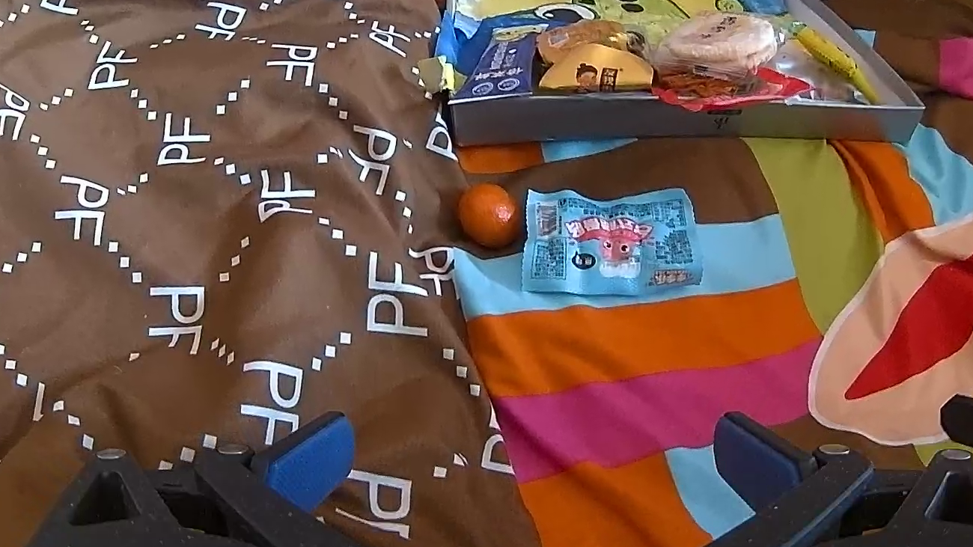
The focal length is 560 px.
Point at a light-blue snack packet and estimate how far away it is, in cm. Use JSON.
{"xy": [611, 242], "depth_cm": 27.9}
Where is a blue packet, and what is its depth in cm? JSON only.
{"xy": [495, 66], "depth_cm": 32.2}
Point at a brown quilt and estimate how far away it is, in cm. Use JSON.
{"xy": [154, 179], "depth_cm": 22.3}
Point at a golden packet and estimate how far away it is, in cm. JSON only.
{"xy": [596, 74], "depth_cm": 29.9}
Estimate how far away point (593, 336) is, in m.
0.264
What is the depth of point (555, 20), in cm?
43.6
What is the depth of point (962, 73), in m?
0.355
